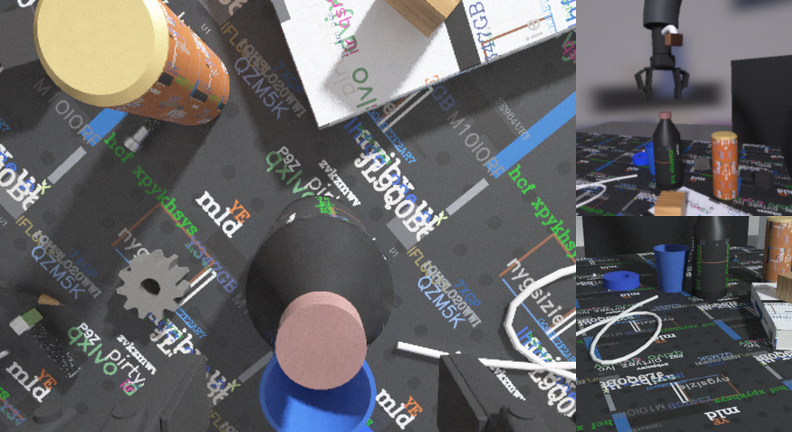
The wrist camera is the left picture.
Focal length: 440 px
- Which lies at the greater depth: the can located at x=126, y=48 or the bolt located at x=139, y=135? Use a full sentence.
- Of the can located at x=126, y=48 and the bolt located at x=139, y=135, the camera is farther from the bolt.
- Which lies at the greater depth: the bottle located at x=318, y=265 or the cup located at x=315, y=406? Use a full sentence.
- Of the bottle located at x=318, y=265 and the cup located at x=315, y=406, the camera is farther from the cup.
- Which lies at the greater depth: the spot at x=305, y=27 or the gear located at x=144, y=288? Use a full sentence.
- Of the spot at x=305, y=27 and the gear located at x=144, y=288, the camera is farther from the gear located at x=144, y=288.
- Which lies at the greater depth: the book located at x=397, y=58 or the spot at x=29, y=138? Use a full sentence.
- Of the book located at x=397, y=58 and the spot at x=29, y=138, the camera is farther from the spot at x=29, y=138.
